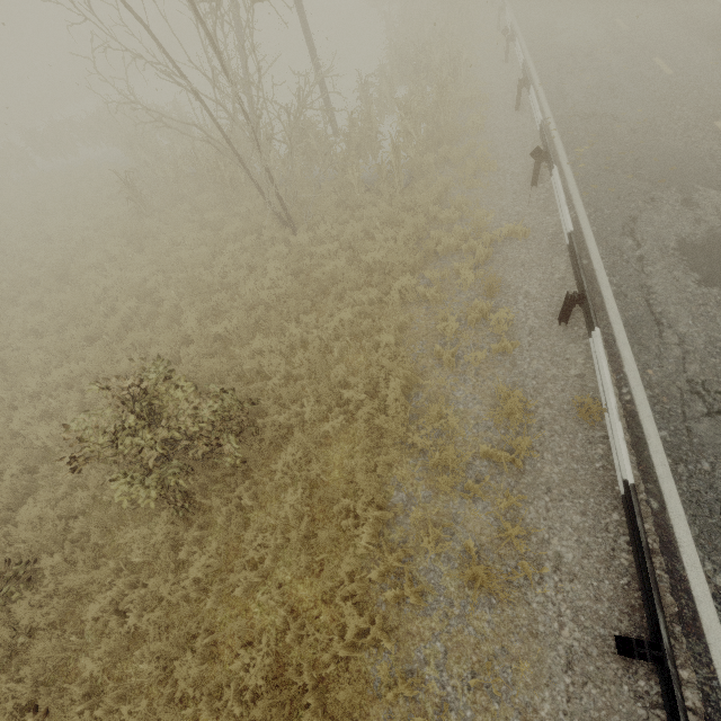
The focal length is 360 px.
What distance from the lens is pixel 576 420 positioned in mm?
5781

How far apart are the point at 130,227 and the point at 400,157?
31.9 ft

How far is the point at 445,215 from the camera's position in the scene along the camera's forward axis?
30.5ft

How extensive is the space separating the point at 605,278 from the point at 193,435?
8499 millimetres

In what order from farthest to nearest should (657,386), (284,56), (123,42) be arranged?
(123,42) > (284,56) > (657,386)

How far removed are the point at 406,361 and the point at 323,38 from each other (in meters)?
33.0

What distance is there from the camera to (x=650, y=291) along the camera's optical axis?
6.72 meters

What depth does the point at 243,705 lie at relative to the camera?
460 centimetres

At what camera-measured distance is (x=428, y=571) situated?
498cm

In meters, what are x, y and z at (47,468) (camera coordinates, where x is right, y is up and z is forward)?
(-6.53, -2.25, 7.53)

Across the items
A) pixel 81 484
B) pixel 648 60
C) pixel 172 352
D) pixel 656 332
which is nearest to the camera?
pixel 656 332

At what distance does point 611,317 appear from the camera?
21.7 feet

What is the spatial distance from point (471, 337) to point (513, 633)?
473 cm

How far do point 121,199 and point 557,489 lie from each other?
1872cm

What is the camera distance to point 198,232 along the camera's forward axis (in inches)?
486

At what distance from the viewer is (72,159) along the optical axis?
21438 mm

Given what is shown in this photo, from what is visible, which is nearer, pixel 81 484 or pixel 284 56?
pixel 81 484

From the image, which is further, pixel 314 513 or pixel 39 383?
pixel 39 383

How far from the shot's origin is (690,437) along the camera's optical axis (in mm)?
5117

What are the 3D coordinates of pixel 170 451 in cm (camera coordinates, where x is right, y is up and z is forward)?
(-326, -156, 620)

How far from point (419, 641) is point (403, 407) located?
3.19m

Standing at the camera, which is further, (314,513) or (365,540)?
(314,513)

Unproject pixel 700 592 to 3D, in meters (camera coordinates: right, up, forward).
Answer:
(3.92, -2.67, 4.16)
